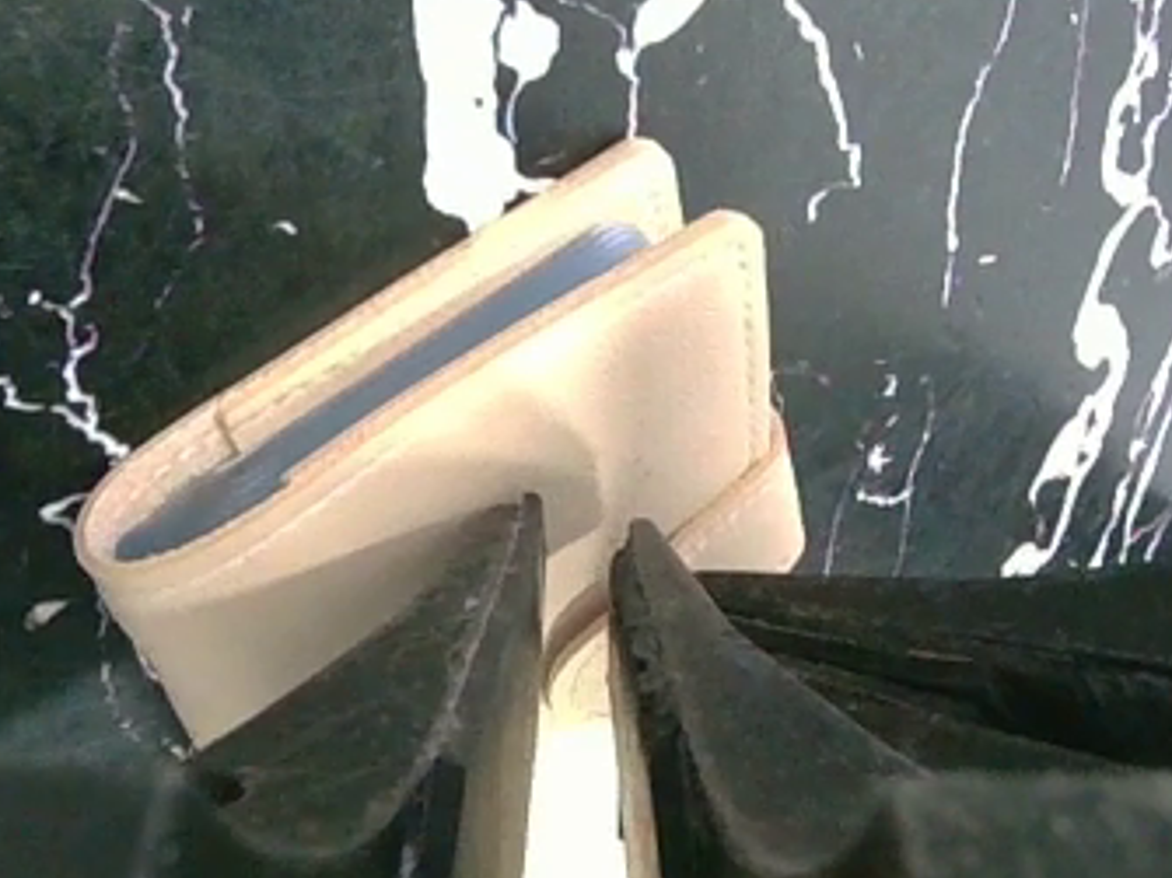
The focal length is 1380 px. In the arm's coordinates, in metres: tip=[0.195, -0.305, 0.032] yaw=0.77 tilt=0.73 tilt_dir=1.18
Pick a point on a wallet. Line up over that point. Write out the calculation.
Wallet: pixel (575, 358)
Spot straight below the gripper: (558, 537)
Offset right in the image ≈ 0.002 m
Offset up in the image ≈ 0.023 m
Image right, in the arm's axes = (cos(yaw), sin(yaw)) = (cos(0.77), sin(0.77)) = (0.718, 0.696)
Image up, in the arm's axes = (-sin(yaw), cos(yaw)) = (-0.696, 0.718)
Move = offset right × image right + offset up × image up = 0.002 × (0.718, 0.696) + 0.023 × (-0.696, 0.718) = (-0.015, 0.018) m
New position = tip + move = (0.195, -0.305) + (-0.015, 0.018) = (0.180, -0.287) m
Length of the move = √((-0.015)² + 0.018²) = 0.023 m
Already lined up (within 0.02 m)? 0.023 ≥ 0.02, so no
